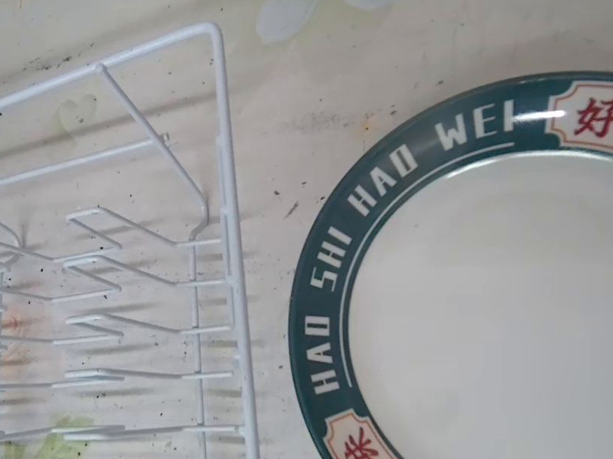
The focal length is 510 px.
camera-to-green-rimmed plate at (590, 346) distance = 240 mm
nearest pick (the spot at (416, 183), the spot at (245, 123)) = The spot at (416, 183)
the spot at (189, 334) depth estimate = 300 mm
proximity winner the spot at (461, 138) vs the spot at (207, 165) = The spot at (461, 138)
